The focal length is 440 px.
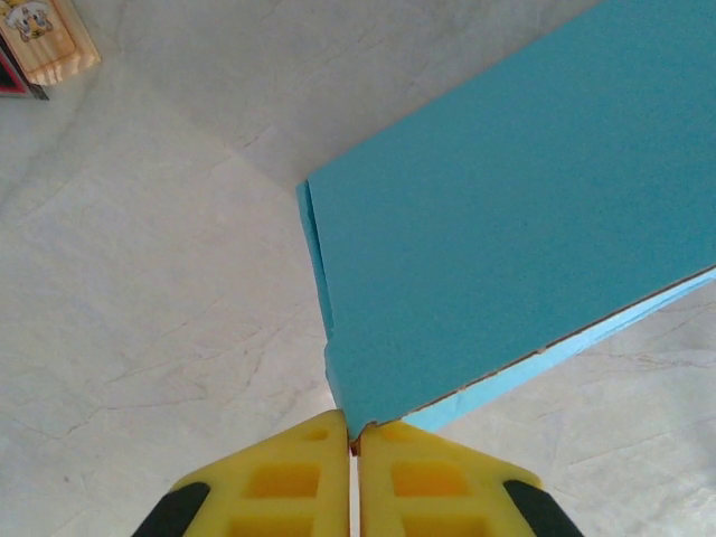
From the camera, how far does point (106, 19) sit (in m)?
0.20

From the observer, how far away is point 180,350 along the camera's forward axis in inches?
9.40

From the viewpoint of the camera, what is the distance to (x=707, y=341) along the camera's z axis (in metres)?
0.24

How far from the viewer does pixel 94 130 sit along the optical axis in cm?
20.9

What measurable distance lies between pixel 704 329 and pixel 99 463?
352mm

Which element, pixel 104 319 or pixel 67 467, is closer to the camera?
pixel 104 319

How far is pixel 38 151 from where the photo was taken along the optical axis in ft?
0.69

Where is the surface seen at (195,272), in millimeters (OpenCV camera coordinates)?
(-81, 1, 227)

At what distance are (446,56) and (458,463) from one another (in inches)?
7.34

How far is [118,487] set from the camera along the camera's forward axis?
0.26 metres

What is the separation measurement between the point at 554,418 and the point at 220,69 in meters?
0.26

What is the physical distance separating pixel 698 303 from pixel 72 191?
1.083 ft

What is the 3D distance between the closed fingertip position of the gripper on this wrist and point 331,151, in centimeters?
15.1

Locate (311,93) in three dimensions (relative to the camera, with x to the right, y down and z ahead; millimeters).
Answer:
(-19, -83, 205)

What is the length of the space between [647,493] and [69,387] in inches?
13.60

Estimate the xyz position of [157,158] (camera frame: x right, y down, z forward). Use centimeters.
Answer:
(-9.5, -5.4, 21.3)

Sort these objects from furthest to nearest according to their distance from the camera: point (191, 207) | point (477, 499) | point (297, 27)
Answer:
1. point (191, 207)
2. point (297, 27)
3. point (477, 499)

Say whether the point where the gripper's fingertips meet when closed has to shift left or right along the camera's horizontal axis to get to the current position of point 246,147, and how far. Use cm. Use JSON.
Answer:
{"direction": "left", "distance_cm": 5.1}

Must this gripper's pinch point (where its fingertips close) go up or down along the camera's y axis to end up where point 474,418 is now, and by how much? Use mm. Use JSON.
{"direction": "down", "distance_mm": 50}

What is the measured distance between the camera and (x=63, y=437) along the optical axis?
25.3cm

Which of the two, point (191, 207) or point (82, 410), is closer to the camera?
point (191, 207)

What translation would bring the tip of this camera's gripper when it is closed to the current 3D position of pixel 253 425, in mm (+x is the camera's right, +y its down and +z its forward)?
(-57, 54, 158)

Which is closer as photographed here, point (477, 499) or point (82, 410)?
point (477, 499)

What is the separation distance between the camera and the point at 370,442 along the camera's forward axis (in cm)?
7.5

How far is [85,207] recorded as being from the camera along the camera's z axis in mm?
219

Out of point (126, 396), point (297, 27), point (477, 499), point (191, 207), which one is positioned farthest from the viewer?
point (126, 396)

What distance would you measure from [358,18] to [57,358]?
23.6 cm
